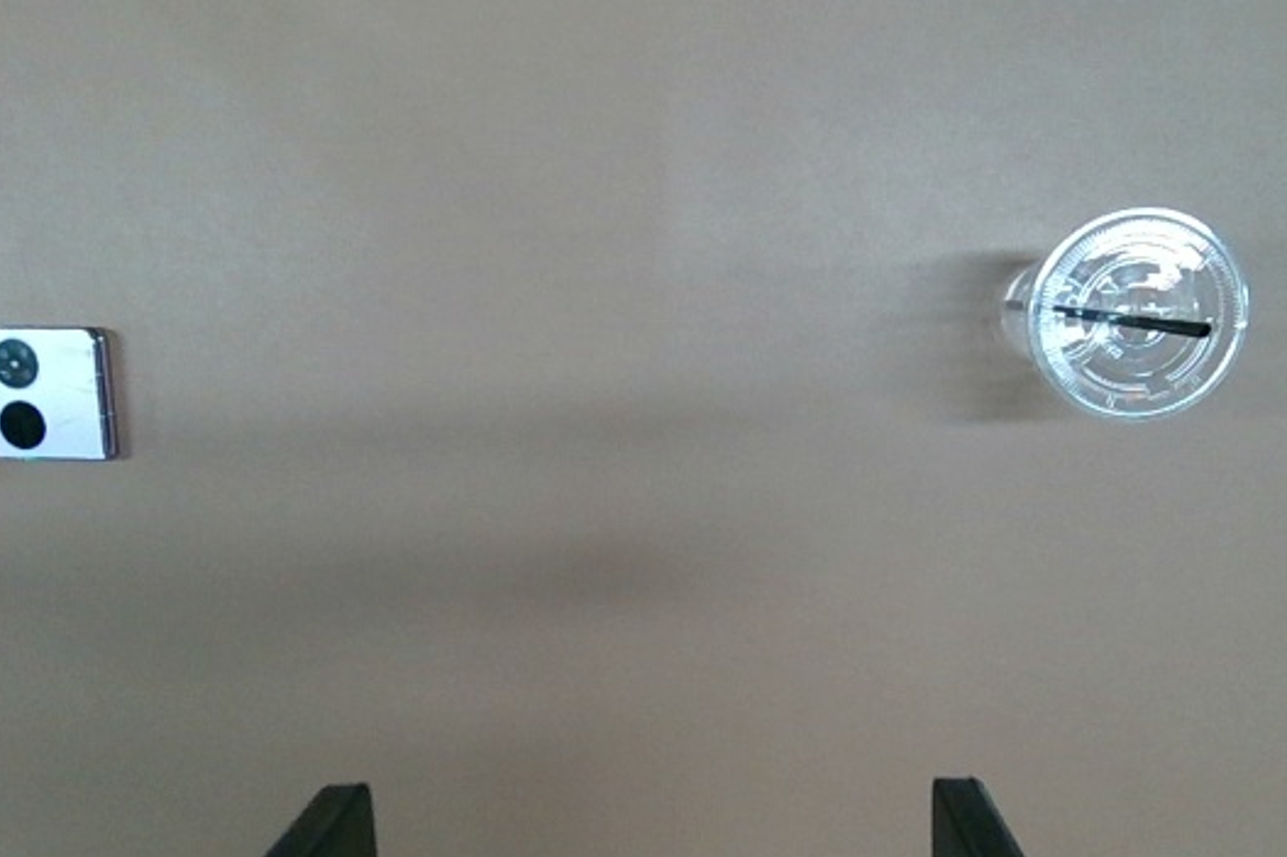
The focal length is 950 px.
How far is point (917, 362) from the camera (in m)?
0.57
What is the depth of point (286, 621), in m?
0.64
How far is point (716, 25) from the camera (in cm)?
54.8
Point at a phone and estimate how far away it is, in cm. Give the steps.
Location: (52, 382)
Edges: (52, 328), (52, 457)
Apparent span = 457 - 328 = 129 px
Physical span ≈ 8.5 cm
Depth = focal length * physical span / apparent span = 950 * 8.5 / 129 = 62.6 cm
